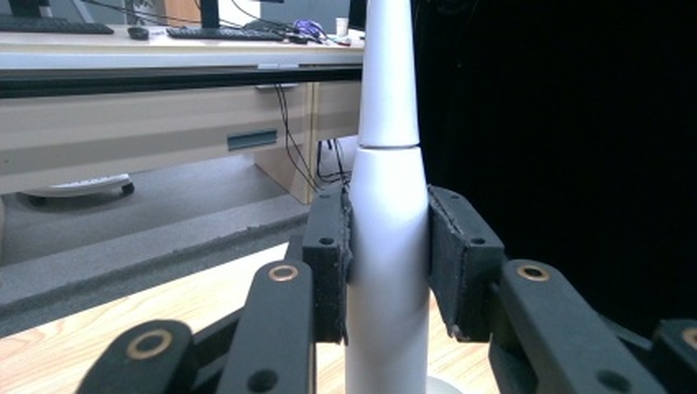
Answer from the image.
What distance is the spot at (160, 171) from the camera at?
1957 mm.
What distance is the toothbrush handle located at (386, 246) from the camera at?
92 mm.
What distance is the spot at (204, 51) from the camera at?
1189 mm.
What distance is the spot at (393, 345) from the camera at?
95 mm.
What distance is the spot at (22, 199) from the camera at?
1602 mm.
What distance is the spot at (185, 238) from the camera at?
1466 mm.
